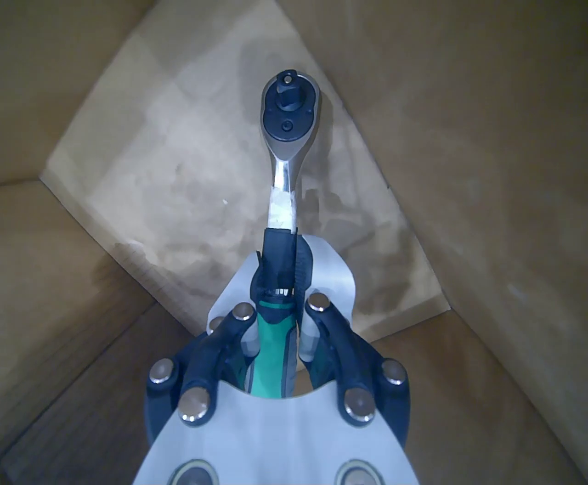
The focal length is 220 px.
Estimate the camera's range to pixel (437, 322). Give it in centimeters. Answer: 18.1 centimeters
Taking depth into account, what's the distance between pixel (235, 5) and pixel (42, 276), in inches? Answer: 9.0 inches
